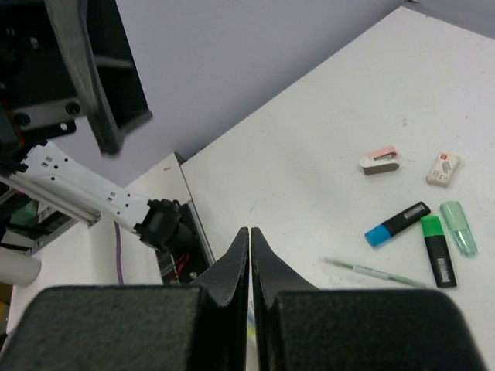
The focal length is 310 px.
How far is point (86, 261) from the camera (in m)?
0.782
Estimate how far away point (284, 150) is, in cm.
68.4
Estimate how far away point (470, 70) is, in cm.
57.7
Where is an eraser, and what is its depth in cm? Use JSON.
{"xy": [441, 174], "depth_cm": 48.5}
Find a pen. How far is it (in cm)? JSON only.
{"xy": [360, 270], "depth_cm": 48.1}
